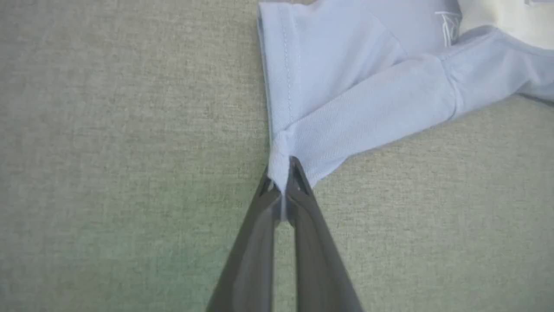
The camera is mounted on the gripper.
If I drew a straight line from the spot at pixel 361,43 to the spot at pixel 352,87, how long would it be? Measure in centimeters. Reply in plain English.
Best guess: 3.2 centimeters.
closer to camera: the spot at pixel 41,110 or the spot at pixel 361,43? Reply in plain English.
It's the spot at pixel 41,110.
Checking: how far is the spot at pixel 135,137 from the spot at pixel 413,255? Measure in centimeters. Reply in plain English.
About 17.6 centimeters, straight-line.
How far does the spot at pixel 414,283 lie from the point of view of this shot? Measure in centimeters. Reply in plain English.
It's 12.8 centimeters away.
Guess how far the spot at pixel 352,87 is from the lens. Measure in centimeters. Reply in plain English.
I'd say 13.1 centimeters.
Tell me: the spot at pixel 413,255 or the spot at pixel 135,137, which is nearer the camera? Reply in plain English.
The spot at pixel 135,137.
